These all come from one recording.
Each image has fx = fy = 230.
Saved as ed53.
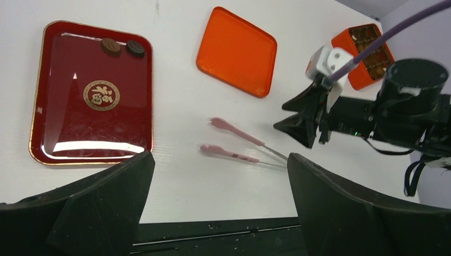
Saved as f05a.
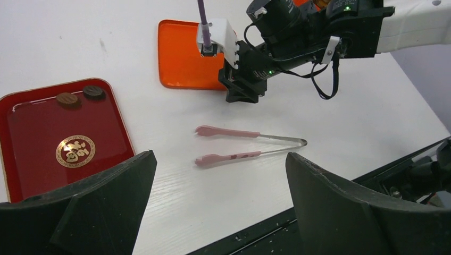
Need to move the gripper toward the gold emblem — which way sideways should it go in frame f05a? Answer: left
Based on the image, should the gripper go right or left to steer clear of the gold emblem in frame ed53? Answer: right
